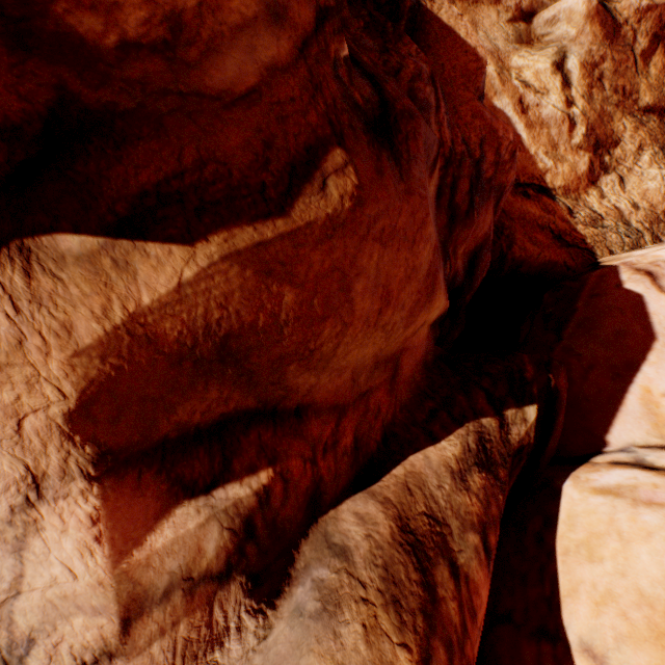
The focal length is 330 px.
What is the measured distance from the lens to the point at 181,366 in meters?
2.10

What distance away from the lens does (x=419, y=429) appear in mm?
3498

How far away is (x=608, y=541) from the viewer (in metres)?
3.43

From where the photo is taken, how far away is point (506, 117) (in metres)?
9.23

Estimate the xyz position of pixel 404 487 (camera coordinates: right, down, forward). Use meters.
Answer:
(0.61, 1.30, 2.79)

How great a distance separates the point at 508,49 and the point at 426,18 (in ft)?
17.8

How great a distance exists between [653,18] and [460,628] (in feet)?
49.8

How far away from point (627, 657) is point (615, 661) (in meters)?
0.10

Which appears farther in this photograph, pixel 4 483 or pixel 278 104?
pixel 278 104

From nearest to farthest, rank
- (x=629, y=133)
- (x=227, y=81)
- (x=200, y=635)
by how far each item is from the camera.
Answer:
(x=200, y=635) < (x=227, y=81) < (x=629, y=133)

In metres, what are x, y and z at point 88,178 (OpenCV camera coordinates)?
(-1.61, -1.02, 2.20)

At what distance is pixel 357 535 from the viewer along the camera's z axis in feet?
7.62

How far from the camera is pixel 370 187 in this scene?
250 cm

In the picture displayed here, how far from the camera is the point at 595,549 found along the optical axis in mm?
3424

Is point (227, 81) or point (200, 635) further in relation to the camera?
point (227, 81)

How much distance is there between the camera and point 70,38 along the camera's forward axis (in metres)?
1.94

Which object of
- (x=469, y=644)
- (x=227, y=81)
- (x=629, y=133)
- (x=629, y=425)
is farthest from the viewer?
(x=629, y=133)

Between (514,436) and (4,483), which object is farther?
(514,436)

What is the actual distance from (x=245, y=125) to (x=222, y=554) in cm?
278

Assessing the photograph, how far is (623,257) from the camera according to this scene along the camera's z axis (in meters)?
8.42

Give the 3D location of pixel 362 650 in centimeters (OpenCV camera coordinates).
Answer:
(15, 159, 166)

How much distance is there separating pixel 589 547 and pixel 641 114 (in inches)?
494

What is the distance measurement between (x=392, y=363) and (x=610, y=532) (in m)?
2.89
